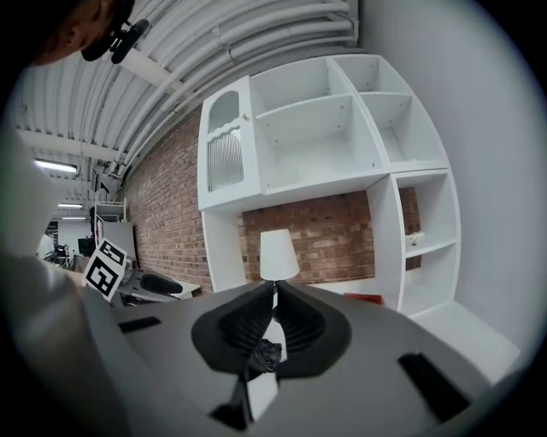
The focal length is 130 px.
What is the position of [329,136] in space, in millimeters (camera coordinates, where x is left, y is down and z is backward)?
(-268, -417, -570)

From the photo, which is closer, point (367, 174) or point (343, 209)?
point (367, 174)

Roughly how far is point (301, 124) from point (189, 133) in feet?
3.91

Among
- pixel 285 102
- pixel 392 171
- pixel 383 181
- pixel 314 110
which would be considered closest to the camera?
pixel 392 171

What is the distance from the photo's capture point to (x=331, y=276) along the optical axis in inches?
24.81

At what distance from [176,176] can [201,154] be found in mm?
837

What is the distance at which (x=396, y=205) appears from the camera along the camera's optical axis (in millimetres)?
303

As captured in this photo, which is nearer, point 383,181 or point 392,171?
point 392,171

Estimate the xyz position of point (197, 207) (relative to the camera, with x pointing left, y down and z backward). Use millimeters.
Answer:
(637, -82, -927)

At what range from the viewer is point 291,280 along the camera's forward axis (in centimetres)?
69.4

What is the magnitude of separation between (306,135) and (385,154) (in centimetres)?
39.4

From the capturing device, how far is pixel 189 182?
3.167ft

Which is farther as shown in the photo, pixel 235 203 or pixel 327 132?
pixel 327 132

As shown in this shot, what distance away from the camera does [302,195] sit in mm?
522

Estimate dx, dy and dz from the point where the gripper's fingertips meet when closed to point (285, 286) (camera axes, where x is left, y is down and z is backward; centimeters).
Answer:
(-1.4, 0.2, 1.1)

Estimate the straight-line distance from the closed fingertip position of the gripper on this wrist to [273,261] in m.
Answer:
0.35

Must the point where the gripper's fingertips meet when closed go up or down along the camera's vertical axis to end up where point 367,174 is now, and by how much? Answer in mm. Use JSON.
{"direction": "up", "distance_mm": 183}

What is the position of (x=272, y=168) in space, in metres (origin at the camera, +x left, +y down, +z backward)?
(0.021, -0.218, -0.545)

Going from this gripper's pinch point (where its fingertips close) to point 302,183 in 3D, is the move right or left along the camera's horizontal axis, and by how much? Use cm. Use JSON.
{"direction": "right", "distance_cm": 8.4}

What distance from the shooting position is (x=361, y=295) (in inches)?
18.18

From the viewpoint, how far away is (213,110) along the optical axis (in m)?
0.50

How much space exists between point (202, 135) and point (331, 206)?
733 millimetres

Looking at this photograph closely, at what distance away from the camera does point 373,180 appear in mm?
378

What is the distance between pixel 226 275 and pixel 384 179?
2.476ft

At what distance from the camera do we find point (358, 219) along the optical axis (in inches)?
23.36

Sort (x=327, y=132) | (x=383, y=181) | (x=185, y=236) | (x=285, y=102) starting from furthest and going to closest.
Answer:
1. (x=185, y=236)
2. (x=285, y=102)
3. (x=327, y=132)
4. (x=383, y=181)

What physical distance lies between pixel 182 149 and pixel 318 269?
155.0 cm
